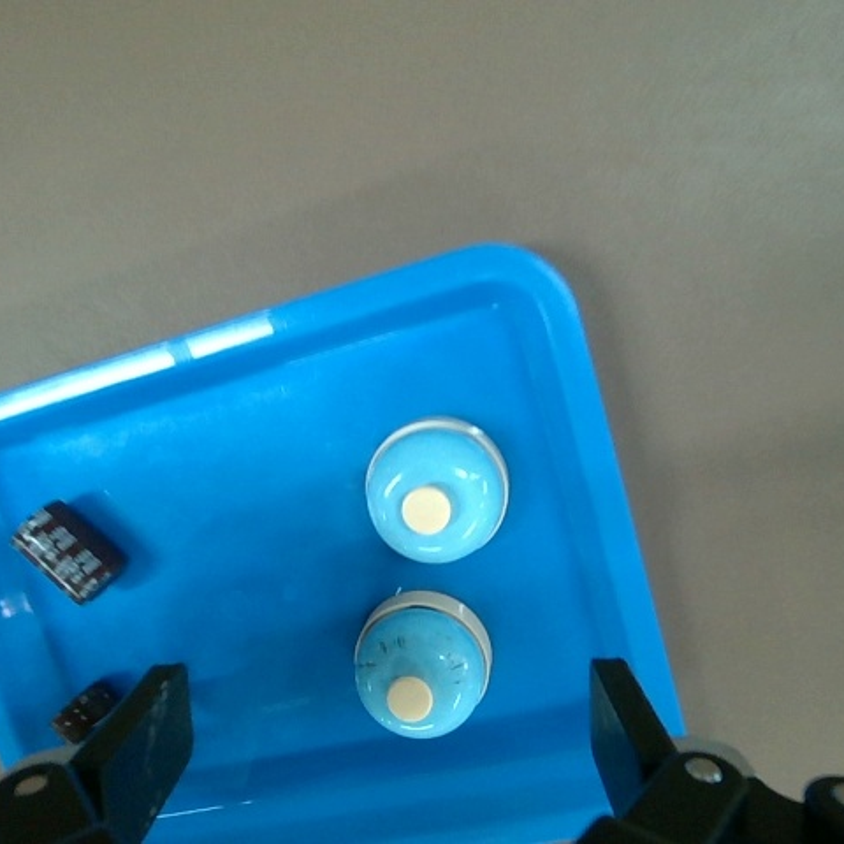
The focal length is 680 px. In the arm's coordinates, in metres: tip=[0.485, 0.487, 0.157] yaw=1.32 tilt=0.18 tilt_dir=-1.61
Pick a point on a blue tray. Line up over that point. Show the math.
Blue tray: pixel (213, 447)
Going straight down, the gripper lands at: (455, 528)
Offset right in the image ≈ -0.122 m
Offset up in the image ≈ 0.025 m
Image right, in the arm's axes = (cos(yaw), sin(yaw)) = (cos(1.32), sin(1.32)) = (0.248, 0.969)
Image up, in the arm's axes = (-sin(yaw), cos(yaw)) = (-0.969, 0.248)
Move = offset right × image right + offset up × image up = -0.122 × (0.248, 0.969) + 0.025 × (-0.969, 0.248) = (-0.054, -0.112) m
Goal = tip + move = (0.485, 0.487) + (-0.054, -0.112) = (0.431, 0.375) m
Length of the move = √((-0.054)² + (-0.112)²) = 0.124 m
Lined up before moving (within 0.02 m)? 0.124 ≥ 0.02, so no
